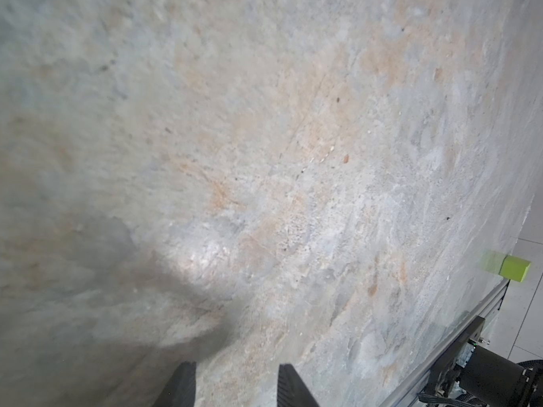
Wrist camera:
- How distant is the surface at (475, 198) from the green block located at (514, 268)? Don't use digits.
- three hundred thirty-five millimetres
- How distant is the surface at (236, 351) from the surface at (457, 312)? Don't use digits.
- three hundred ninety millimetres
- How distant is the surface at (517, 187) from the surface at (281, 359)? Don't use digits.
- four hundred sixty-two millimetres
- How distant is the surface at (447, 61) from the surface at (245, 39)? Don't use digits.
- one hundred forty-eight millimetres
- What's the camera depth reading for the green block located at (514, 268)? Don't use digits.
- five hundred twenty-two millimetres
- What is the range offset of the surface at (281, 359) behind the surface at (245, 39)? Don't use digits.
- forty-eight millimetres
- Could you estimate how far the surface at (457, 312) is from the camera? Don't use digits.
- three hundred eighty-five millimetres
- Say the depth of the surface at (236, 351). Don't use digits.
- one hundred five millimetres
